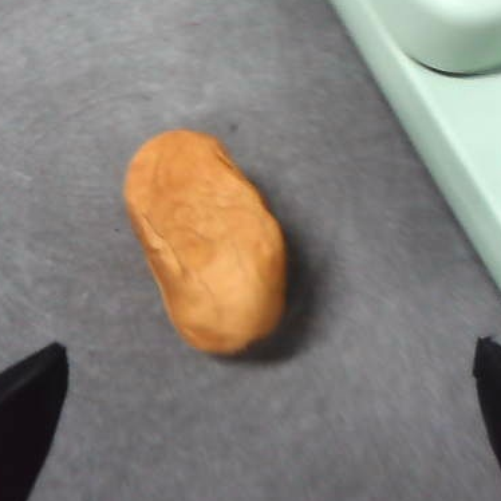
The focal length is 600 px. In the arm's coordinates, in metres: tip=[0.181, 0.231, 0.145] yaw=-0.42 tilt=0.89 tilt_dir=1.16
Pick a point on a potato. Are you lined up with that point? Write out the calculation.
Potato: at (208, 240)
Spot straight below the gripper: (272, 453)
Error right in the picture ≈ -0.024 m
Error up in the picture ≈ 0.064 m
Picture right, in the arm's axes = (cos(yaw), sin(yaw)) = (cos(-0.42), sin(-0.42)) = (0.913, -0.408)
Picture up, in the arm's axes = (-sin(yaw), cos(yaw)) = (0.408, 0.913)
Move = error right × picture right + error up × picture up = -0.024 × (0.913, -0.408) + 0.064 × (0.408, 0.913) = (0.004, 0.068) m
Goal = tip + move = (0.181, 0.231) + (0.004, 0.068) = (0.185, 0.299) m
Length of the move = √(0.004² + 0.068²) = 0.068 m
Lined up (within 0.02 m)? 0.068 ≥ 0.02, so no
